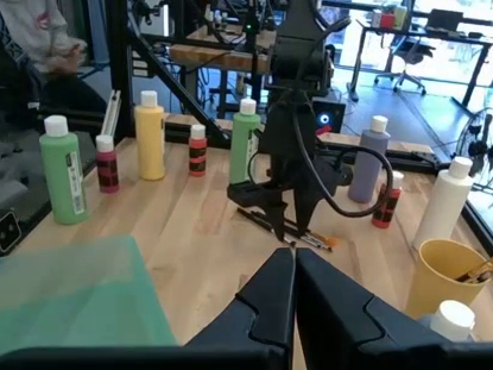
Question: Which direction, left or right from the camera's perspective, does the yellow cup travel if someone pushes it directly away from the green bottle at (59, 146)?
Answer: right

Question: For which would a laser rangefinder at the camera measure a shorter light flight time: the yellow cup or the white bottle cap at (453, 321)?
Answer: the white bottle cap

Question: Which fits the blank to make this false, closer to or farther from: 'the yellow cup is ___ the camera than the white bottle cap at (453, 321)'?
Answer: closer to

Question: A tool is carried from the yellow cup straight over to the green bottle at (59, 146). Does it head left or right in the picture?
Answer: left

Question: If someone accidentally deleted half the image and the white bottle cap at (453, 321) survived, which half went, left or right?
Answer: left

